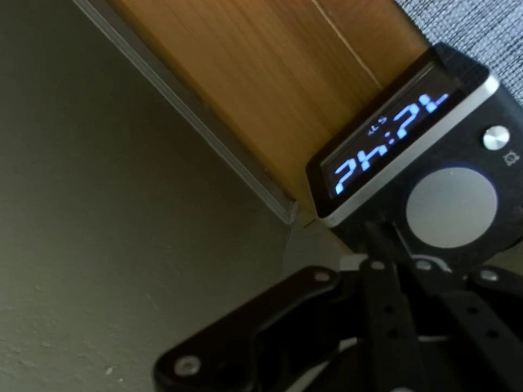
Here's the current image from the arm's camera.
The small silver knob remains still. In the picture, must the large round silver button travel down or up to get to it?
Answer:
up
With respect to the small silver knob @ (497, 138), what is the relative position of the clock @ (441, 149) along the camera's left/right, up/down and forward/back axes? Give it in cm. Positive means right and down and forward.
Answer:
[-2.2, 0.4, 0.5]
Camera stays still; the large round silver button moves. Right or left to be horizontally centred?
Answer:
left
